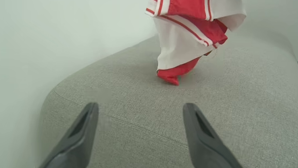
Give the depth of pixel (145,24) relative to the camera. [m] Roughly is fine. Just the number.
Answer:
0.84
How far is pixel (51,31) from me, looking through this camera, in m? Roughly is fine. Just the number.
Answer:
0.47
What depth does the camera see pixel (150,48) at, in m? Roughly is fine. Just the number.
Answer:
0.65
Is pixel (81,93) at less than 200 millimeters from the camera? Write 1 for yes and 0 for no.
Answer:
0
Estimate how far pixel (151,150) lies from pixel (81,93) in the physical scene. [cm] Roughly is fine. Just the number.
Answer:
18
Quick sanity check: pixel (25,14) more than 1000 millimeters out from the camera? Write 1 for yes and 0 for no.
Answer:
0
